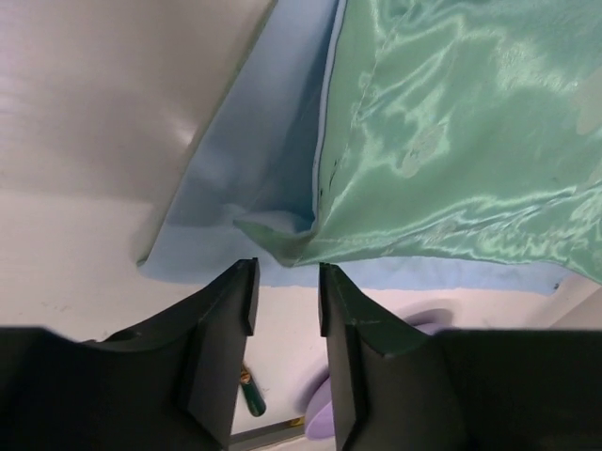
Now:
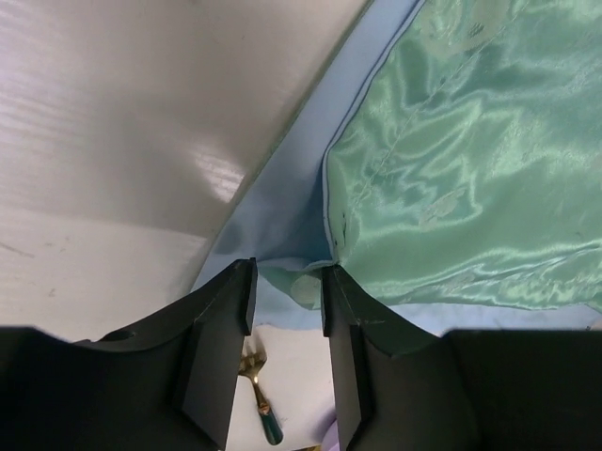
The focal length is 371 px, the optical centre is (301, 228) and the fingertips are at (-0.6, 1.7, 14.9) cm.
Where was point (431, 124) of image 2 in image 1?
[411, 43]
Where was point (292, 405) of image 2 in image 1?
[273, 373]
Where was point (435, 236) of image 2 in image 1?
[417, 180]
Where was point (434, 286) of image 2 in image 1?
[416, 235]
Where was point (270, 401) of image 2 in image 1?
[251, 370]
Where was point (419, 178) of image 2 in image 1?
[398, 109]
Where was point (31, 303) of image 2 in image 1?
out of view
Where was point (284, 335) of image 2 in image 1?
[263, 294]
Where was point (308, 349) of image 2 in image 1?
[288, 308]
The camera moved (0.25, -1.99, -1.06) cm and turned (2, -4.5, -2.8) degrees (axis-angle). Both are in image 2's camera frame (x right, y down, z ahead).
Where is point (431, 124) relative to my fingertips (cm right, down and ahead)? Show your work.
In image 1: (411, 43)
Lens distortion: small
With the camera's turn undone = (411, 43) rotated by (-2, 4.5, 2.8) degrees = (450, 60)
Disparity in y = 60 - 124 = -64 px
Pixels from centre = 60 - 228 = -168 px
Depth = (focal length * move down - pixels from centre * move ahead) / disparity = (371 * (-1.99) - (-168) * (-1.06)) / (-64) = (-738.29 - 178.08) / (-64) = -916.37 / (-64) = 14.3 cm
Right of the camera = (x - centre x) * depth / focal length = (431 - 301) * 14.3 / 371 = 5.0 cm
Down from the camera = (y - centre y) * depth / focal length = (124 - 228) * 14.3 / 371 = -4.0 cm
From the fingertips = (right, down, depth) - fingertips = (5.0, -4.0, 14.3) - (-0.6, 1.7, 14.9) = (5.6, -5.7, -0.6) cm
Would the fingertips close on that exact spot? no
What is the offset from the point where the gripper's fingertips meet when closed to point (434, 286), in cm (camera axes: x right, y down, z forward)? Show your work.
In image 1: (416, 235)
Lens distortion: small
With the camera's turn undone = (416, 235) rotated by (-2, 4.5, 2.8) degrees = (448, 255)
Disparity in y = 255 - 286 = -31 px
Pixels from centre = 255 - 228 = 27 px
Depth = (focal length * move down - pixels from centre * move ahead) / disparity = (371 * (-1.99) - 27 * (-1.06)) / (-31) = (-738.29 - (-28.62)) / (-31) = -709.67 / (-31) = 22.9 cm
Right of the camera = (x - centre x) * depth / focal length = (434 - 301) * 22.9 / 371 = 8.2 cm
Down from the camera = (y - centre y) * depth / focal length = (286 - 228) * 22.9 / 371 = 3.6 cm
From the fingertips = (right, down, depth) - fingertips = (8.2, 3.6, 22.9) - (-0.6, 1.7, 14.9) = (8.8, 1.9, 8.0) cm
Would the fingertips close on that exact spot? no
